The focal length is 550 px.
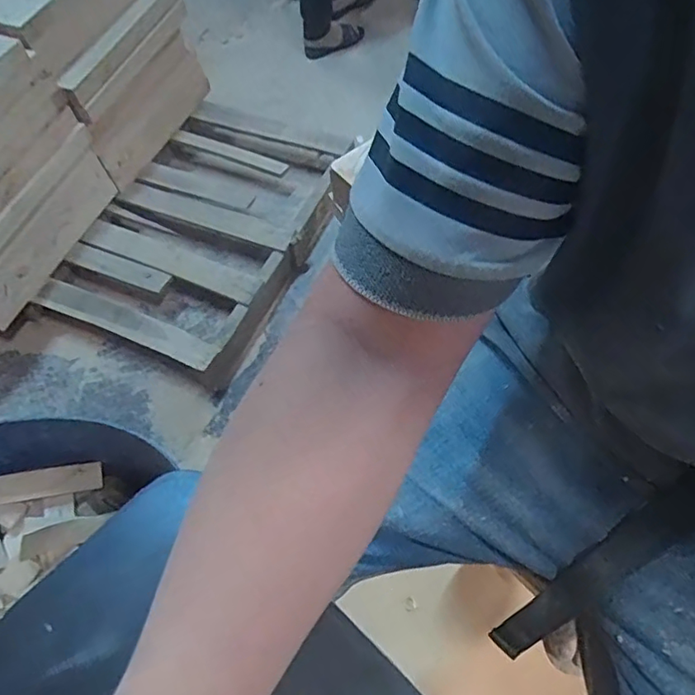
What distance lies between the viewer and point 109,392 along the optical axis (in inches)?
54.15

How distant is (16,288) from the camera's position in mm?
1346

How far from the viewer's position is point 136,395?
1.361 m

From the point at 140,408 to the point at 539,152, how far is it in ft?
4.269

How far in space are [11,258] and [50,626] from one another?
3.943ft

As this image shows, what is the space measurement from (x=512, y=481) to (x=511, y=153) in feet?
0.791

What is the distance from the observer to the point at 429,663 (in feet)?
2.970

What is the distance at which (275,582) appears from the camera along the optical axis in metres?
0.223

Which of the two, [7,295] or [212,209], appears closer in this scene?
[7,295]

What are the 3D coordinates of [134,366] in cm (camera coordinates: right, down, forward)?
(-54.3, 4.9, 141.0)

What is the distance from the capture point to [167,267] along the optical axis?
145.9cm

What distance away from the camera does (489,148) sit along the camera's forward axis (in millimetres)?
184

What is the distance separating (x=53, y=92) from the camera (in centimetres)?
125.0

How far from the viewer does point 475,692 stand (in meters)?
0.898

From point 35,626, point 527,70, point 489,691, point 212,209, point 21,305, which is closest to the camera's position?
point 527,70

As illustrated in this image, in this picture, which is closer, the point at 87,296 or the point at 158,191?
the point at 87,296

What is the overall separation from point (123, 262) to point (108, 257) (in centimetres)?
4.6

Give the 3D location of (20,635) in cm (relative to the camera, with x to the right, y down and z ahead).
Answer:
(-19.7, 17.4, 33.4)

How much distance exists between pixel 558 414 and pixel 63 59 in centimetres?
136.0

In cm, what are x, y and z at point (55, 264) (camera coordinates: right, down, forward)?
(-76.3, -21.7, 144.9)

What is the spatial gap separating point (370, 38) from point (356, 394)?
2.272m

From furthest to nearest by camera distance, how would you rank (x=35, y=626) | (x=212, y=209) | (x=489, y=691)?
(x=212, y=209) → (x=489, y=691) → (x=35, y=626)
